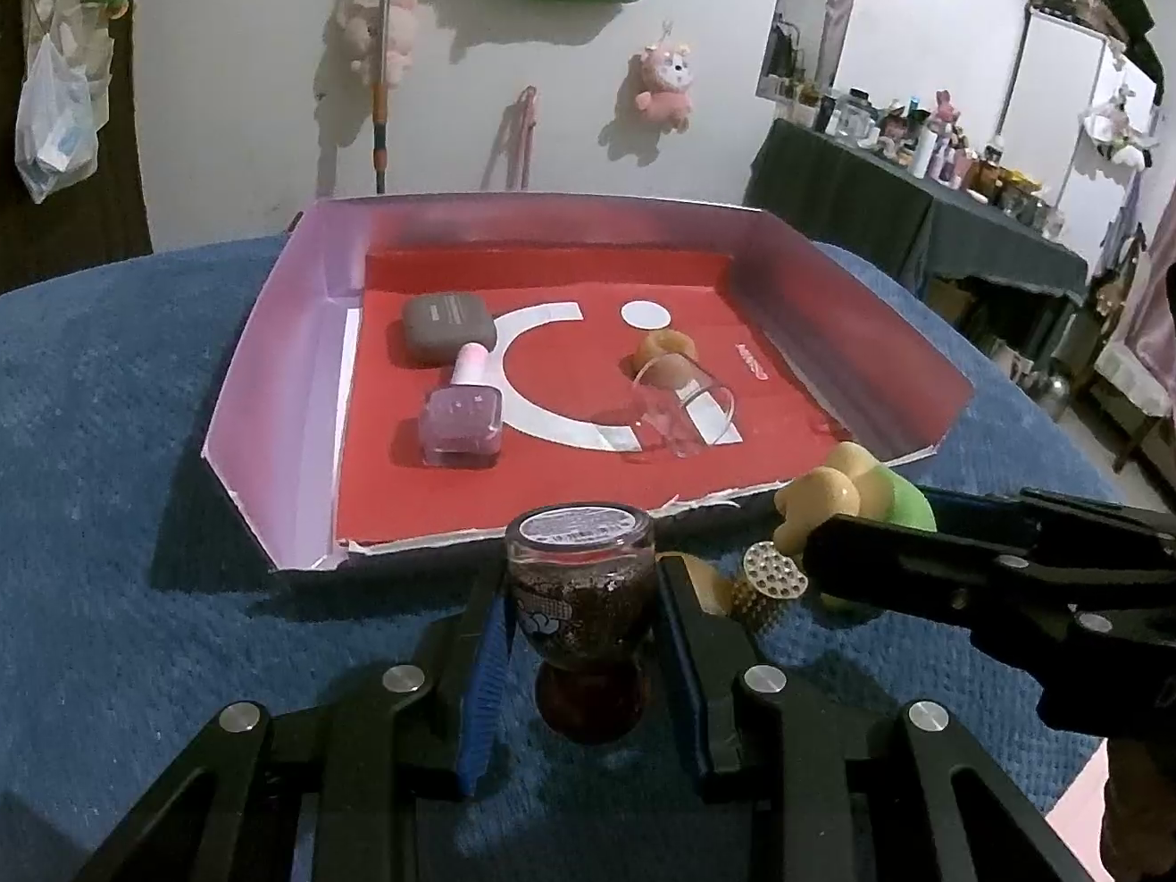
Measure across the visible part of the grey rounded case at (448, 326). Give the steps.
Real size: about 5.0 cm
Endpoints: (404, 334), (493, 320)
Apparent size = sqrt((493 - 404)^2 + (334 - 320)^2) = 90 px
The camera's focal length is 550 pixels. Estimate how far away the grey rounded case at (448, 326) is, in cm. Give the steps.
Distance from the camera = focal length * real size / apparent size = 550 * 5.0 / 90 = 30.6 cm
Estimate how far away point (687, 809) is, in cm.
13.9
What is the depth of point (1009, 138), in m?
1.641
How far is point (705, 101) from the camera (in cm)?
138.5
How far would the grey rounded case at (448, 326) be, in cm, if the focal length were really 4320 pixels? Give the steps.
Distance from the camera = focal length * real size / apparent size = 4320 * 5.0 / 90 = 240.0 cm
